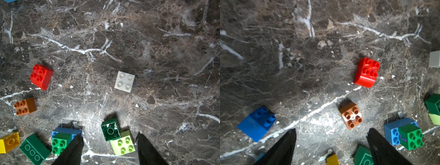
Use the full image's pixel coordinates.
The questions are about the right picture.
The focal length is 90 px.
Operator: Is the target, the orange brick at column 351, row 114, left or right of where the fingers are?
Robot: It's right for the orange brick at column 351, row 114.
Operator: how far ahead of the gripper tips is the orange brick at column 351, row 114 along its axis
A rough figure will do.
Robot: 6 centimeters in the pointing direction.
